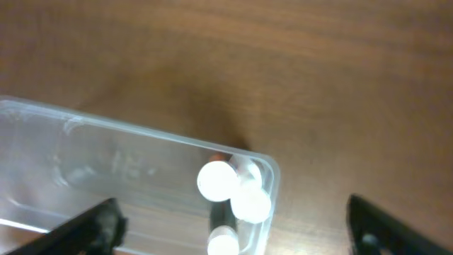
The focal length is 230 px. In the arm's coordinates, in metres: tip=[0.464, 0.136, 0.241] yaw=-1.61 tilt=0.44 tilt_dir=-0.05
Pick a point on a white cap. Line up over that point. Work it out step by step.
White cap: pixel (217, 180)
Where the gripper would land: (223, 168)
Gap right in the image ≈ -0.005 m
Gap up in the image ≈ -0.011 m
Image right, in the arm's axes = (cos(yaw), sin(yaw)) = (cos(-1.61), sin(-1.61)) = (-0.039, -0.999)
Image up, in the arm's axes = (-sin(yaw), cos(yaw)) = (0.999, -0.039)
Move = gap right × image right + gap up × image up = -0.005 × (-0.039, -0.999) + (-0.011) × (0.999, -0.039) = (-0.011, 0.005) m
Target = tip + move = (0.464, 0.136) + (-0.011, 0.005) = (0.453, 0.141) m
Distance to move = √((-0.011)² + 0.005²) = 0.012 m
Already lined up (within 0.02 m)? 0.012 < 0.02, so yes
